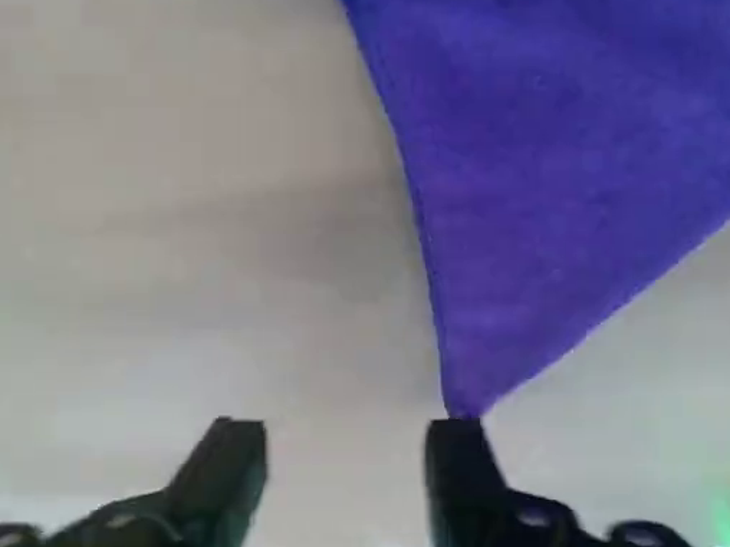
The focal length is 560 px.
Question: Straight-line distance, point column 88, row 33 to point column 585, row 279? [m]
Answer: 0.208 meters

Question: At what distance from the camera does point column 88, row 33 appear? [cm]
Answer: 19.1 centimeters

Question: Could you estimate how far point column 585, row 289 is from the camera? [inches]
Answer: 9.1 inches

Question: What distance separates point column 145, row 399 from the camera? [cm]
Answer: 32.8 centimeters

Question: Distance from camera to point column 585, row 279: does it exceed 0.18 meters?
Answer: yes

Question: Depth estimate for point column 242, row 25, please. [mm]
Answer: 182 millimeters

